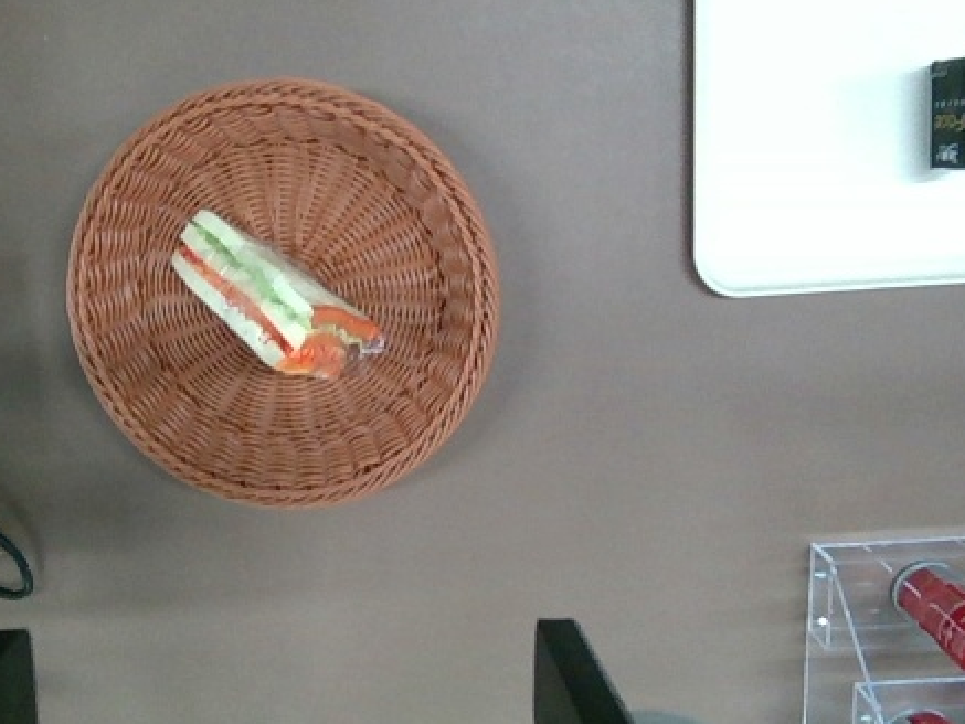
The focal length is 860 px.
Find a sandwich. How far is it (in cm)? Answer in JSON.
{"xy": [270, 294], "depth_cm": 52.4}
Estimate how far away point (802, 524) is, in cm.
65.9
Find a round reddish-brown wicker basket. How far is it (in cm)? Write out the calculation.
Pixel: (131, 363)
Opposite edges: (67, 293), (497, 293)
Span in pixels = 497 − 67 = 430 px
Physical span ≈ 29.2 cm
Depth = focal length × physical span ÷ span in pixels = 860 × 29.2 ÷ 430 = 58.4 cm
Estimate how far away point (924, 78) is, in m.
0.58
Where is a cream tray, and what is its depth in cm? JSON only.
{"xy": [798, 142], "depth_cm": 59.6}
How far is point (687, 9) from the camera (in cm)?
57.9
